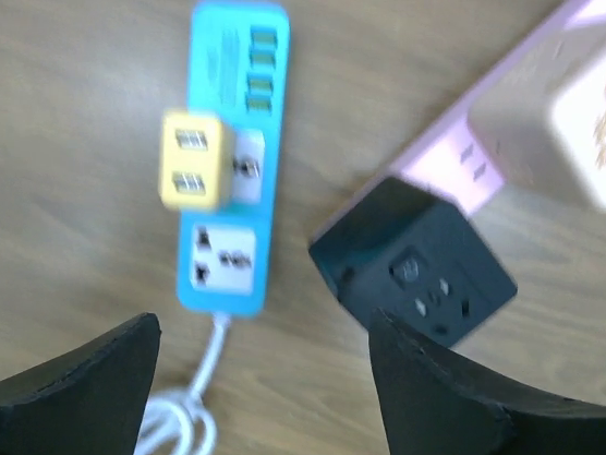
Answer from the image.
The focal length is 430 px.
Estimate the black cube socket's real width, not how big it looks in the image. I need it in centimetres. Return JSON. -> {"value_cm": 5.6}
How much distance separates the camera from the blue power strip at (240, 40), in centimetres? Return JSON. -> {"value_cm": 20.9}
